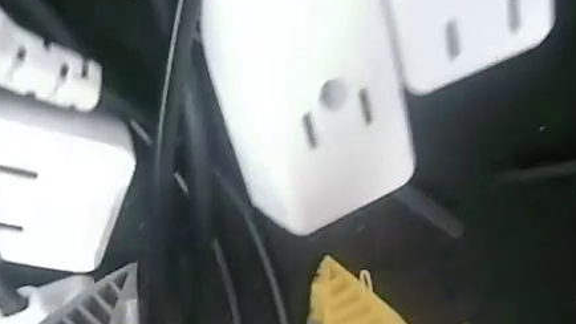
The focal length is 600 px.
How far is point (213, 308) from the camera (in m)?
0.16
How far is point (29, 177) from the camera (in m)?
0.11
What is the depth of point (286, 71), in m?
0.10
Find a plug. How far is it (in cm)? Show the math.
Position in the image: (293, 20)
Opposite edges: (216, 90), (388, 38)
Apparent size = √((388 - 216)² + (90 - 38)²) = 180 px
Real size ≈ 3.2 cm
Distance from the camera = focal length · real size / apparent size = 600 · 3.2 / 180 = 10.7 cm
